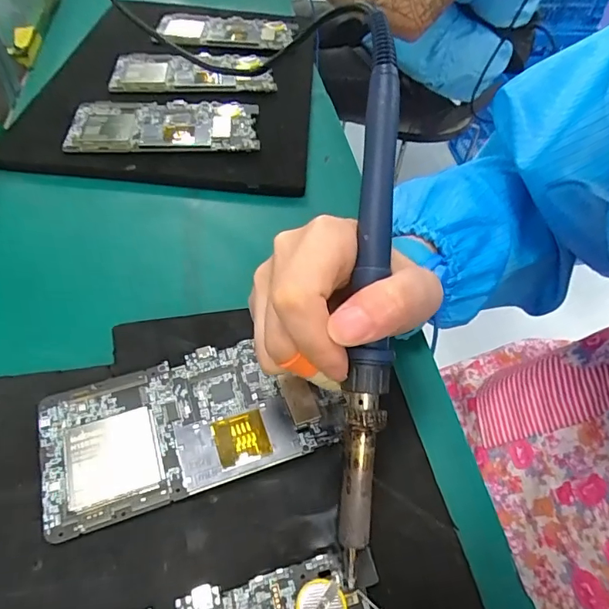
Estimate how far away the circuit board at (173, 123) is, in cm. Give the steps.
Edge pixels: (69, 127), (256, 126)
Real span ~ 16.3 cm
Span in the image = sqrt((256 - 69)**2 + (127 - 126)**2) = 187 px
Focal length ~ 470 px
Distance = focal length * real span / span in the image = 470 * 16.3 / 187 = 41.0 cm
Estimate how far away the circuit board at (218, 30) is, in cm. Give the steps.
Edge pixels: (157, 28), (294, 35)
Real span ~ 15.6 cm
Span in the image = sqrt((294 - 157)**2 + (35 - 28)**2) = 137 px
Distance = focal length * real span / span in the image = 470 * 15.6 / 137 = 53.5 cm
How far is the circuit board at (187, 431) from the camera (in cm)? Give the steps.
Edge pixels: (40, 503), (336, 397)
Real span ~ 16.0 cm
Span in the image = sqrt((336 - 40)**2 + (503 - 397)**2) = 314 px
Distance = focal length * real span / span in the image = 470 * 16.0 / 314 = 23.9 cm
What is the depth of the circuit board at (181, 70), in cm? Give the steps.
Edge pixels: (111, 73), (272, 73)
Real span ~ 15.9 cm
Span in the image = 272 - 111 = 161 px
Distance = focal length * real span / span in the image = 470 * 15.9 / 161 = 46.4 cm
